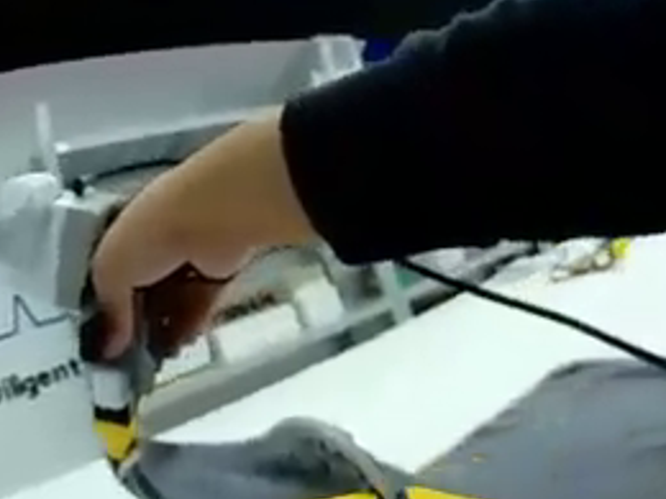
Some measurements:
What distance is there between the spot at pixel (x=375, y=37) and the spot at pixel (x=365, y=418) in m? Just the number.
4.03
Depth to the spot at pixel (x=52, y=362), please. Use m. Just the number.
2.43
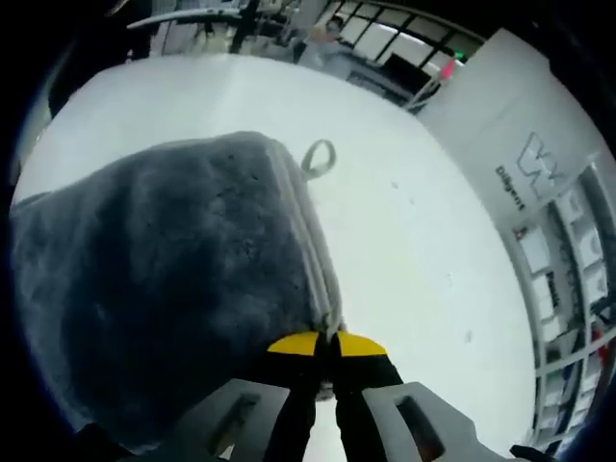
What distance is there between the spot at pixel (x=245, y=96) and the spot at pixel (x=424, y=221) in m? Just the number.
0.32
Depth to the spot at pixel (x=493, y=264), please. Use m. Just the number.
0.36
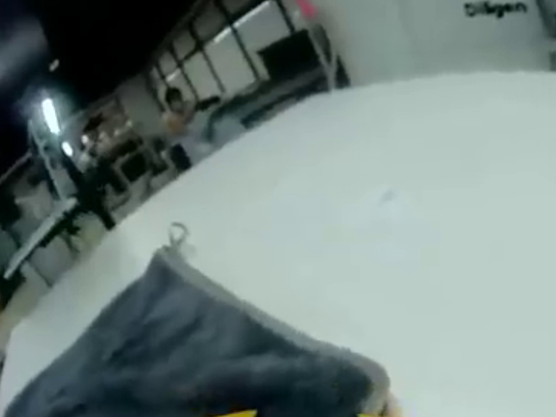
What distance is there between the spot at pixel (x=236, y=106) and the spot at pixel (x=354, y=167) in m? Just the number.
2.17
Depth to the spot at pixel (x=221, y=238), please. Use m. Just the number.
0.39
